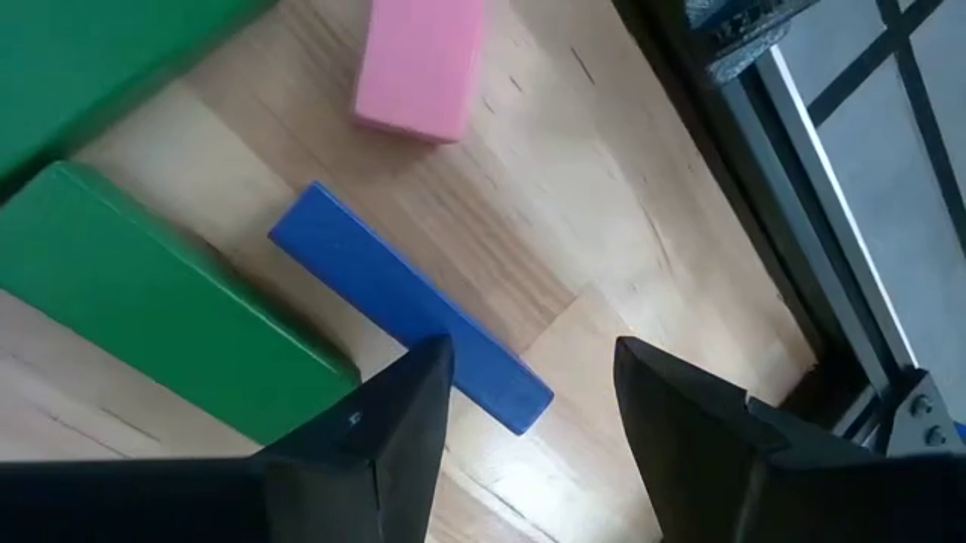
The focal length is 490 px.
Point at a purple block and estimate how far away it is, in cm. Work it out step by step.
Pixel: (411, 328)
Edges: (393, 337), (435, 288)
Size in the image = √((435 - 393)² + (337 - 288)²) = 65 px
Actual size ≈ 1.4 cm
Depth = focal length × actual size / size in the image = 490 × 1.4 / 65 = 10.6 cm
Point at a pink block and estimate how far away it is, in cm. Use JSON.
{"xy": [420, 65], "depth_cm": 10.3}
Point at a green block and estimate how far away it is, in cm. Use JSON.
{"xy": [153, 308], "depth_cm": 9.3}
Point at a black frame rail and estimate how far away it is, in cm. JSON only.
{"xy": [725, 181], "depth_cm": 15.2}
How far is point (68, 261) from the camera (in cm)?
8.7
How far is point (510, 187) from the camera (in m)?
0.129
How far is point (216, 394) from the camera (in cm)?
10.1
